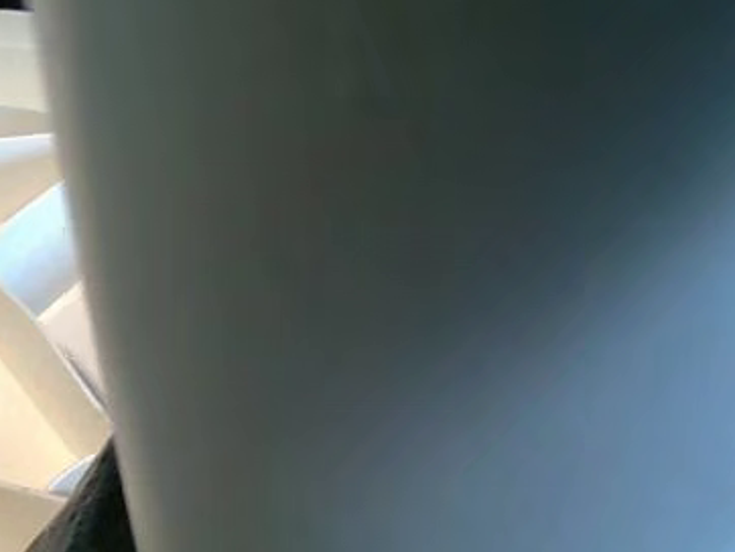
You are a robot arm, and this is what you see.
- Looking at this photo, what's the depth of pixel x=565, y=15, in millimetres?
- Approximately 44 millimetres.
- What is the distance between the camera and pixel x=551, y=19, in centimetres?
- Approximately 4 centimetres.
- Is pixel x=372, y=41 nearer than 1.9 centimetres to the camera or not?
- No.
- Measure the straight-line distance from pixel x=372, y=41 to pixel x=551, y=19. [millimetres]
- Approximately 9 millimetres.
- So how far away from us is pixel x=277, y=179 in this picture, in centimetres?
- Approximately 5 centimetres.
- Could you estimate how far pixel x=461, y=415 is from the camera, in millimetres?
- Approximately 52 millimetres.
